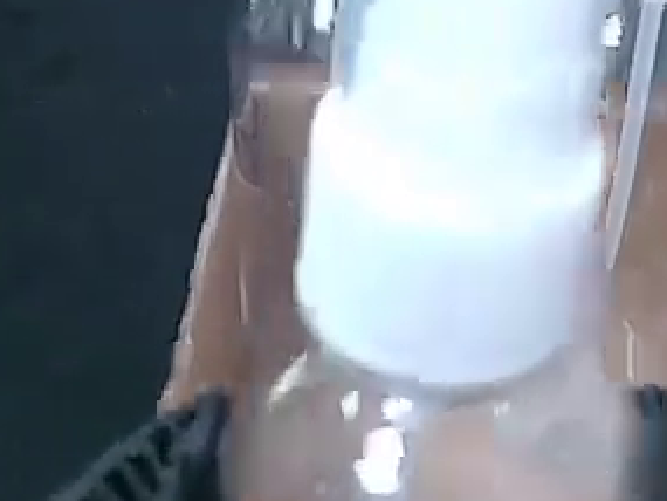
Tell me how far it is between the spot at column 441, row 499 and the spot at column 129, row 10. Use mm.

~213mm

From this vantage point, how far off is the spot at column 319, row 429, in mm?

~96mm

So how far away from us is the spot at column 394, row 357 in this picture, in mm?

~91mm

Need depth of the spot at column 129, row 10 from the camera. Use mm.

~280mm

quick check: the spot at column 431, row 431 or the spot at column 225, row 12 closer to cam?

The spot at column 431, row 431

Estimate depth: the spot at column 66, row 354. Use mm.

~209mm

